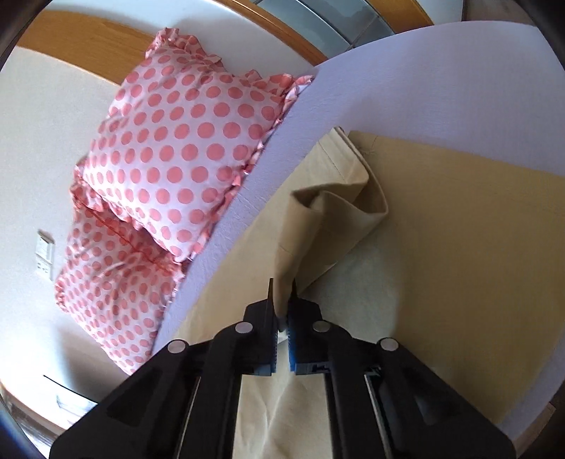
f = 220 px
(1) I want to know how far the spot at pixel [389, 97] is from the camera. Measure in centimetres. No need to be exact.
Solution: 15 centimetres.
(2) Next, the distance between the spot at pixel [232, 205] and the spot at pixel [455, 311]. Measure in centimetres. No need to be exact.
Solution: approx 32 centimetres
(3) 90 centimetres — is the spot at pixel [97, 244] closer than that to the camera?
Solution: Yes.
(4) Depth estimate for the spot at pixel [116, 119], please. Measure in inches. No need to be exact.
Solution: About 12 inches from the camera.
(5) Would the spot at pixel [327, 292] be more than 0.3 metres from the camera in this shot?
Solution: No.
